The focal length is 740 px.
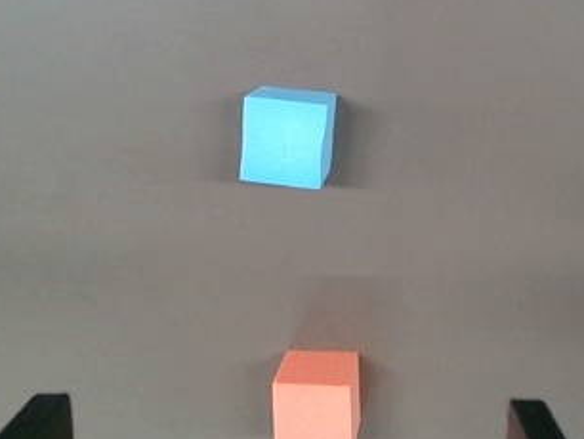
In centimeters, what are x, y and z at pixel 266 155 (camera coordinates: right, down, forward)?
(-1.7, -4.5, 51.8)

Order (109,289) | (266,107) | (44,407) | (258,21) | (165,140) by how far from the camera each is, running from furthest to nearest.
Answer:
(109,289)
(165,140)
(258,21)
(266,107)
(44,407)

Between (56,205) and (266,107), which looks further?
(56,205)

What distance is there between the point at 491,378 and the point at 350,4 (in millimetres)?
320

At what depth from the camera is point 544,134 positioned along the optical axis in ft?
1.77

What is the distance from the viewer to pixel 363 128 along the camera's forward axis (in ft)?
1.85

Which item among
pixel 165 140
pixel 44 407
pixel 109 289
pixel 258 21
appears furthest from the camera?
pixel 109 289

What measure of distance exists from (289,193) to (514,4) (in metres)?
0.23

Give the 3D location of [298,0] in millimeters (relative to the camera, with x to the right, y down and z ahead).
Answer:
(5, -165, 546)

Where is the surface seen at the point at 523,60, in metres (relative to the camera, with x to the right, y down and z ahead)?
(0.172, -0.118, 0.528)

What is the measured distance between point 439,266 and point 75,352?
32.3cm

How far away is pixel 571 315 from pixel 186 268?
313 millimetres

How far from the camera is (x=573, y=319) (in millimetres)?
578

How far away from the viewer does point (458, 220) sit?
0.57 meters

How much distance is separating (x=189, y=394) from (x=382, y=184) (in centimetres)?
25.0

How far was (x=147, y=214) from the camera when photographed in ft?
2.02

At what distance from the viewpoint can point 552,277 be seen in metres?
0.57

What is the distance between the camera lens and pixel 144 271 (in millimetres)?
632

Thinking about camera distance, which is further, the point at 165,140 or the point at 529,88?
the point at 165,140

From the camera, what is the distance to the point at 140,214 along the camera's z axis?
0.62 metres

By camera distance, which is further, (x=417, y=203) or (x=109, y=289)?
(x=109, y=289)

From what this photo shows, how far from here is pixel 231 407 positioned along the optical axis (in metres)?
0.65

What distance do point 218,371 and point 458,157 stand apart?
272 millimetres
